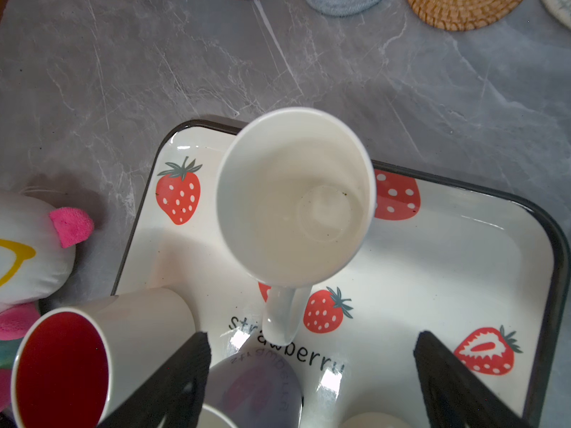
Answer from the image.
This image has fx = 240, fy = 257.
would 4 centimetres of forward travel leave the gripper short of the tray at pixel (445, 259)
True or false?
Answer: true
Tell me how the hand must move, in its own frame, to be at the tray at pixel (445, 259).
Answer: 104 millimetres to the right; 32 millimetres down; 89 millimetres forward
